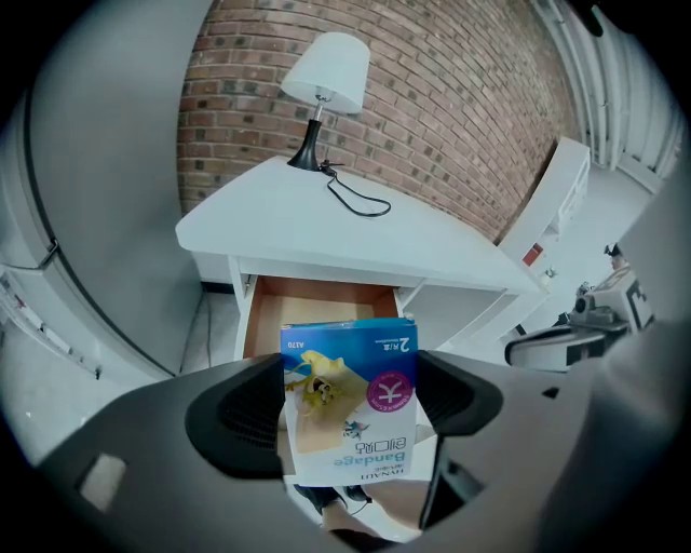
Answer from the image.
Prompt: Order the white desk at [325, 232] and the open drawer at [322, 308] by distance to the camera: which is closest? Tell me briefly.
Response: The white desk.

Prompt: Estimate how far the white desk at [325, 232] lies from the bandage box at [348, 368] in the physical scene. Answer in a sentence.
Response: They're about 0.126 m apart.

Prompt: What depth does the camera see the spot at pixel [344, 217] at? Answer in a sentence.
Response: The spot at pixel [344, 217] sits about 0.211 m away.

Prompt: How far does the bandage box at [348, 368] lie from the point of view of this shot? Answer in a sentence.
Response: I'd say 0.086 m.

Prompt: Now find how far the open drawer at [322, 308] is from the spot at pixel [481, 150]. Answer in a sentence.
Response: They're about 1.121 m apart.

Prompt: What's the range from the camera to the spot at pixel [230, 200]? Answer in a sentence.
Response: The depth is 0.153 m.

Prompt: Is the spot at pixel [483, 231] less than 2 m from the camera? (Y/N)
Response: Y

